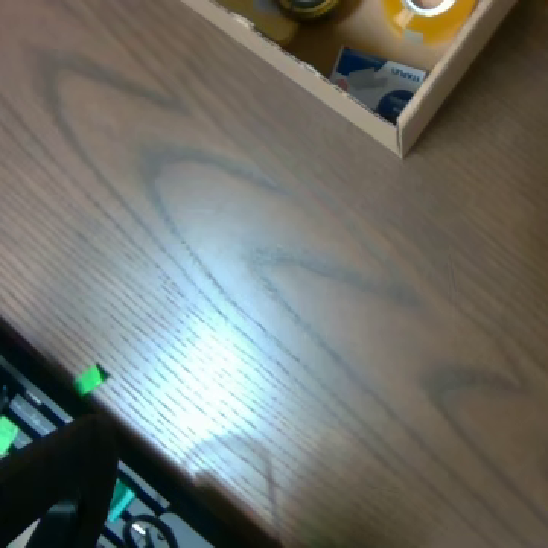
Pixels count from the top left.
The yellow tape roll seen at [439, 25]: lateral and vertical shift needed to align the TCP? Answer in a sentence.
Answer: For a straight-on approach to the yellow tape roll seen at [439, 25], shift the end effector 5.1 cm to the right and 8.3 cm up.
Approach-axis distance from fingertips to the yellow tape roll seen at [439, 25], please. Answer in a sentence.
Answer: The along-axis distance from the fingertips to the yellow tape roll seen at [439, 25] works out to 23.8 cm.
